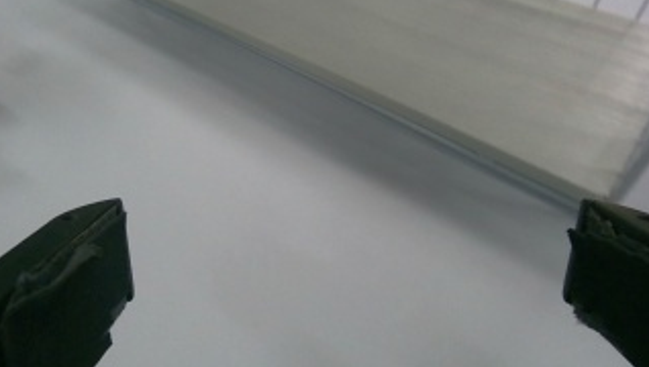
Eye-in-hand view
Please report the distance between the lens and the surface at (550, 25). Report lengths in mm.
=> Approx. 290 mm
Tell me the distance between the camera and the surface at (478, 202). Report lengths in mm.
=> Approx. 225 mm
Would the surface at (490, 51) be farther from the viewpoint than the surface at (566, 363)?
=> Yes
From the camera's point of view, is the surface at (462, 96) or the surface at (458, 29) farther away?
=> The surface at (458, 29)
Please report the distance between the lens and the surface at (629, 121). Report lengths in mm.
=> Approx. 234 mm
